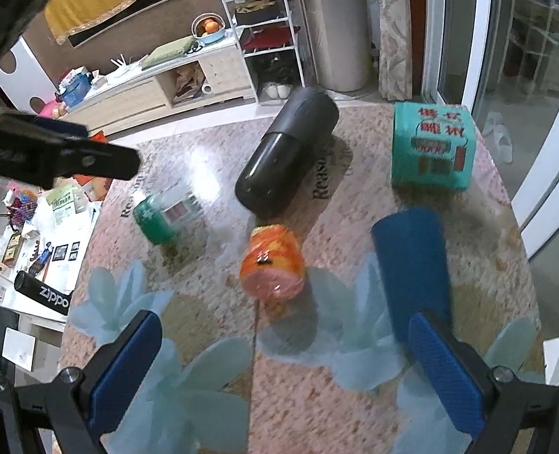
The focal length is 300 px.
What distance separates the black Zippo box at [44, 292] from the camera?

62.4cm

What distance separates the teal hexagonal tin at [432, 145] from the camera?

26.4cm

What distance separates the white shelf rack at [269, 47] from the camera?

139.7cm

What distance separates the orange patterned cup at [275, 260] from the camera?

26.6cm

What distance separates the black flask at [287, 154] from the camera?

33.2cm

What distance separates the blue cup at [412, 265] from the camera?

23.5cm

